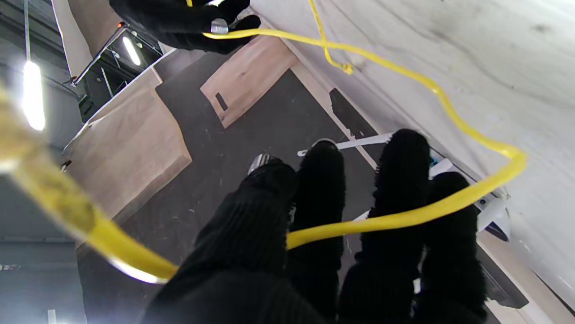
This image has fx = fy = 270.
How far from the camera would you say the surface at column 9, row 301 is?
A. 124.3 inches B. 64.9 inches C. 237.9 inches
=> B
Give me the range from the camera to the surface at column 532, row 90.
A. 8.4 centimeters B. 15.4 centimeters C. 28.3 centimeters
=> B
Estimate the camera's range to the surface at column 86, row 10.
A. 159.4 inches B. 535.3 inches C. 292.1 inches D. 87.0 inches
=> D
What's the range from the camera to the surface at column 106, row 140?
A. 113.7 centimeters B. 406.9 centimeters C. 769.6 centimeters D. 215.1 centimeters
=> A
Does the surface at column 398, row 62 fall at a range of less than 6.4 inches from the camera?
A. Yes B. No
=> B
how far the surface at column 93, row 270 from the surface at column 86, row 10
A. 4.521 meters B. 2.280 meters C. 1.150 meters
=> B
